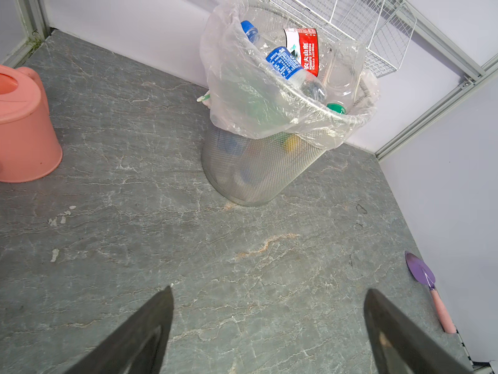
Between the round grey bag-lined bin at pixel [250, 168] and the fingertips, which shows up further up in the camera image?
the round grey bag-lined bin at pixel [250, 168]

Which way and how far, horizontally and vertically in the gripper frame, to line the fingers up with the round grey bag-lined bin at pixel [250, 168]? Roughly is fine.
0.02m left and 0.06m down

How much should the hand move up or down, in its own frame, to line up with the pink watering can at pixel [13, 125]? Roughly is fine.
0.03m up

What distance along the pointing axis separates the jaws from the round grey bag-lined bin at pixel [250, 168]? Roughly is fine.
0.29m

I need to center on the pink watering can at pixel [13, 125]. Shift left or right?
left

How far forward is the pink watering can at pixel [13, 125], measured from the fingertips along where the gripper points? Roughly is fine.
0.19m

